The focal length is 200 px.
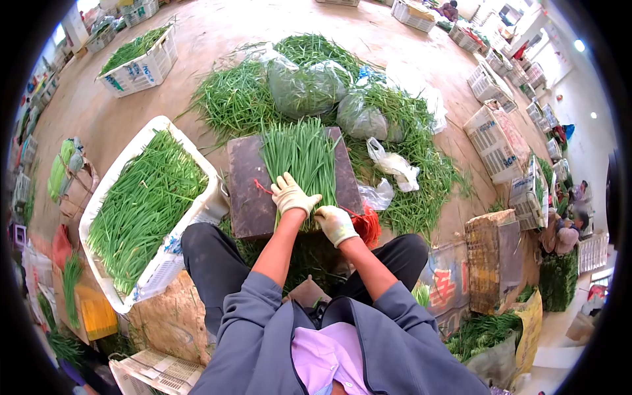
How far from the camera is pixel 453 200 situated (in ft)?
3.581

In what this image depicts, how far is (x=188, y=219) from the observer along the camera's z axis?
0.513 metres

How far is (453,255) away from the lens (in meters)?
0.990

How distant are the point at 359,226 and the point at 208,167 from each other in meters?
0.549

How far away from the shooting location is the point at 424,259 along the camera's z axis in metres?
0.495

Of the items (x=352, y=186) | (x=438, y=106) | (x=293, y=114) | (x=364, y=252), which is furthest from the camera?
(x=438, y=106)

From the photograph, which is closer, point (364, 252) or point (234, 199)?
point (364, 252)

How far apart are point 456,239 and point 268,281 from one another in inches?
45.89

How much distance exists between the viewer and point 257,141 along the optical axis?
70.7cm

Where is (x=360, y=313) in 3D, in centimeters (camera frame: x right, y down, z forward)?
(8.3, 20.8, 31.8)

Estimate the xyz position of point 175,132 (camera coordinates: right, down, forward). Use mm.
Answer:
(-518, -249, 594)

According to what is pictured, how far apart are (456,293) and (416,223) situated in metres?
0.586

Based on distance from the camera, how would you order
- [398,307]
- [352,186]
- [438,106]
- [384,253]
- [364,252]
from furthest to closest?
1. [438,106]
2. [352,186]
3. [384,253]
4. [364,252]
5. [398,307]

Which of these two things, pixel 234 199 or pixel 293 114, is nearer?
pixel 234 199

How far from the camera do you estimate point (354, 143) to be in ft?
3.423

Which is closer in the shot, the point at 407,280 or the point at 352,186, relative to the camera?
the point at 407,280

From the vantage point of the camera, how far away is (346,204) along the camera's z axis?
0.684m

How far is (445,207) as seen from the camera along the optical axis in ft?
3.549

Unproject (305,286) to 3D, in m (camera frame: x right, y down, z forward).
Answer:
(-0.030, 0.290, 0.623)

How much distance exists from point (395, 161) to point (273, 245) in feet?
2.526

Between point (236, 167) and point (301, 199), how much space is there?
29.0cm

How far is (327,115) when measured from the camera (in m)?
1.030

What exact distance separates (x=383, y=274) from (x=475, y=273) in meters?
1.028
